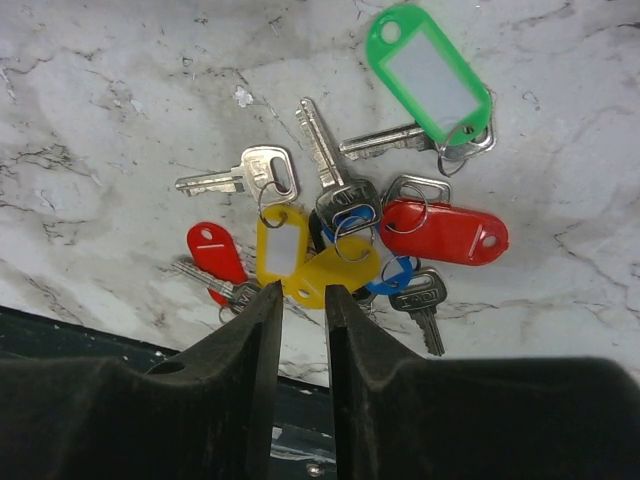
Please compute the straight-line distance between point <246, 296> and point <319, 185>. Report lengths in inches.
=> They're about 2.7 in apart.
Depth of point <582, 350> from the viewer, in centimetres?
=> About 17.2 cm from the camera.
